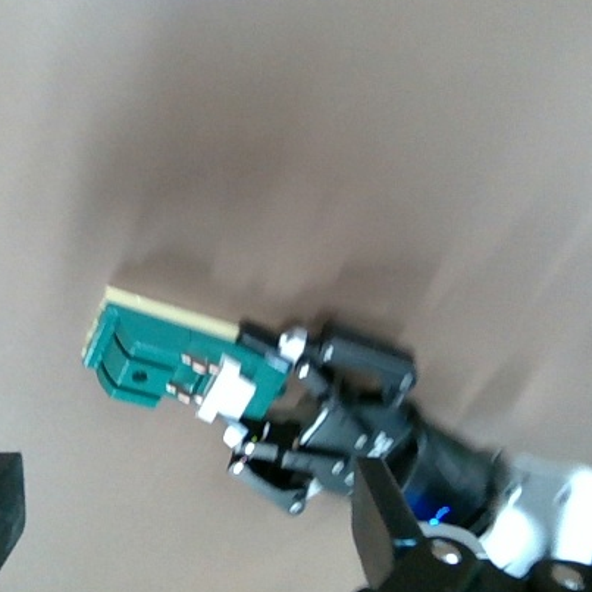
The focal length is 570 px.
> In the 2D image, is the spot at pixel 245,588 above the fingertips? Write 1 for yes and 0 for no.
0
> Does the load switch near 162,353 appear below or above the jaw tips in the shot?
above
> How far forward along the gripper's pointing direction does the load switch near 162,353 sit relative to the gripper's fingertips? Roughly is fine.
15 centimetres
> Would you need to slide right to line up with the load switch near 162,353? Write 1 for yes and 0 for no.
0
